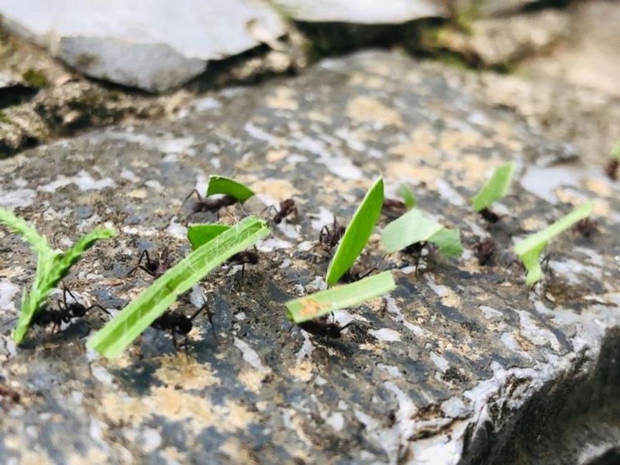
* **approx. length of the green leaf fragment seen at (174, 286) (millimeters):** 21
